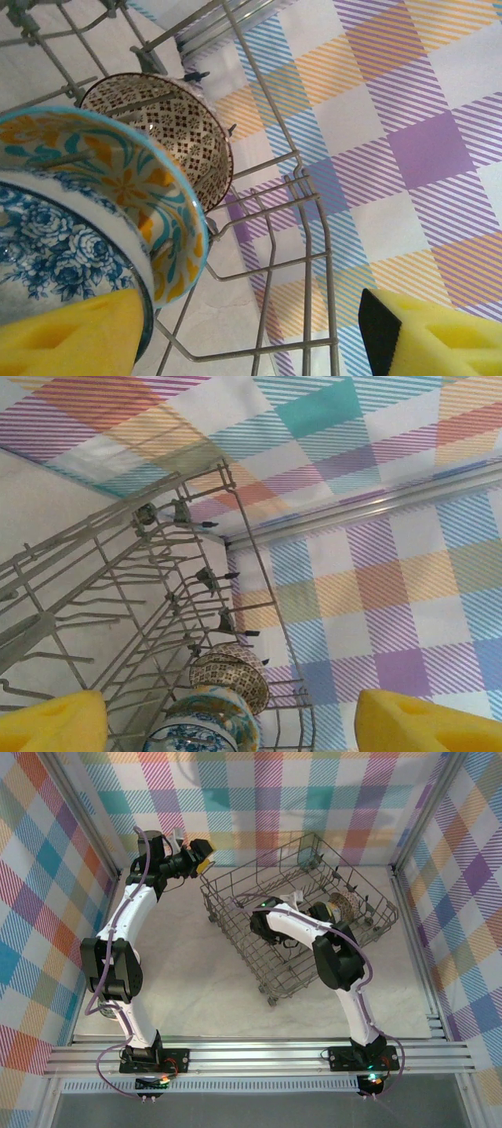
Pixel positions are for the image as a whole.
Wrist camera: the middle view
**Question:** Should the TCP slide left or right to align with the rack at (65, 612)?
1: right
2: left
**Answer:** 2

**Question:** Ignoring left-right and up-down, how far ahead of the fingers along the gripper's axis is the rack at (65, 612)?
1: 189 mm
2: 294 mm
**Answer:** 2

